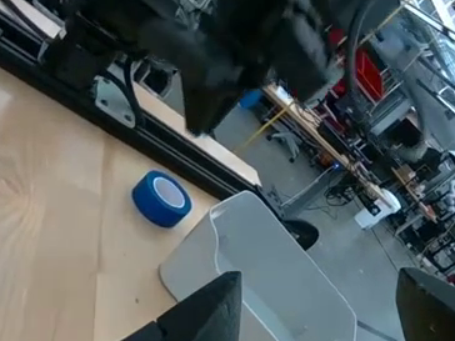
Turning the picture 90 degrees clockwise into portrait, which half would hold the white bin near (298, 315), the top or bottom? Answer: bottom
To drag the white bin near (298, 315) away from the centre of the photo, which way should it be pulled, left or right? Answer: right
